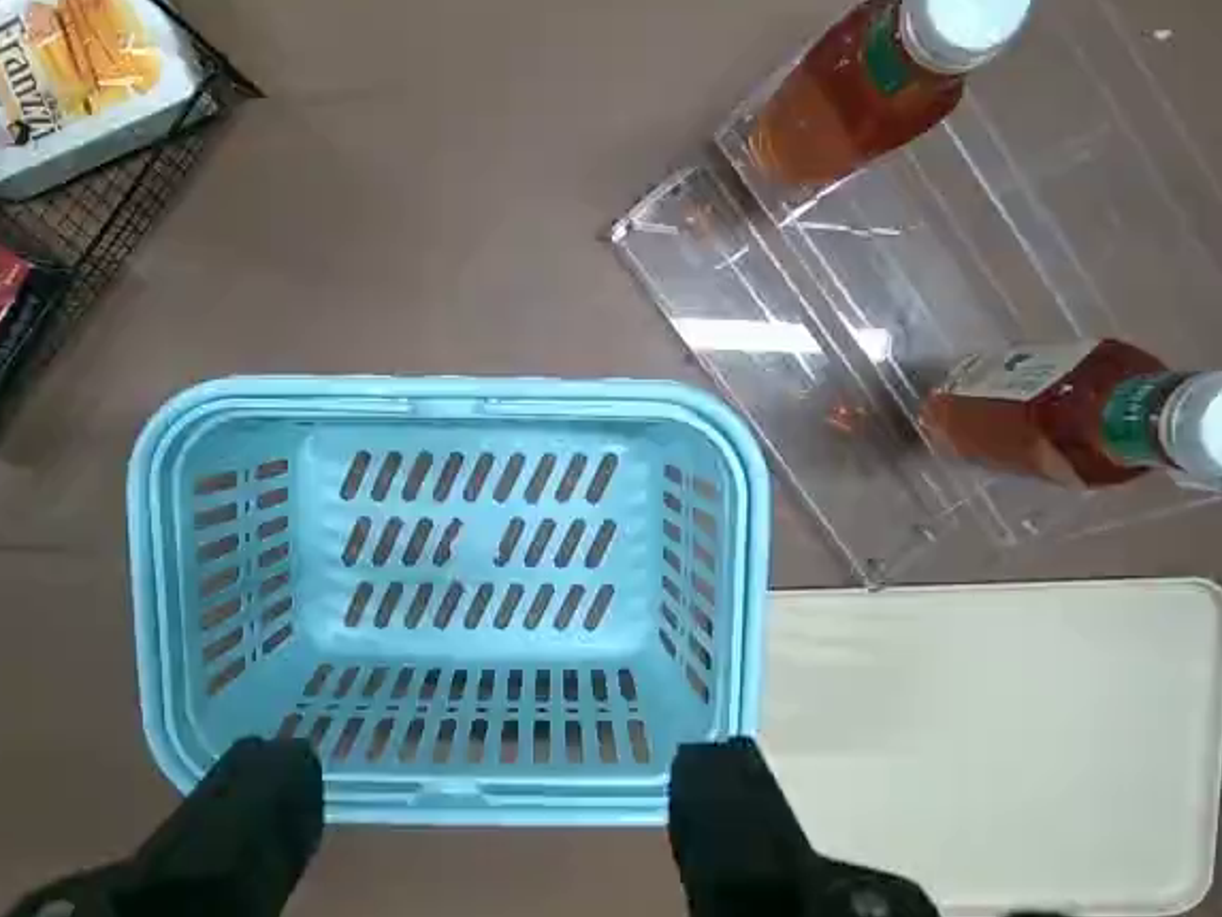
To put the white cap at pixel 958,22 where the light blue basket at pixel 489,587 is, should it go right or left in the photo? left
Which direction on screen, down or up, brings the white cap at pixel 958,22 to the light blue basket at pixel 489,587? down
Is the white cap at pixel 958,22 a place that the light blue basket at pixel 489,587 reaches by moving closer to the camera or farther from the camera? closer
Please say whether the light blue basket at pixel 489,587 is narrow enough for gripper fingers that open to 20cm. No
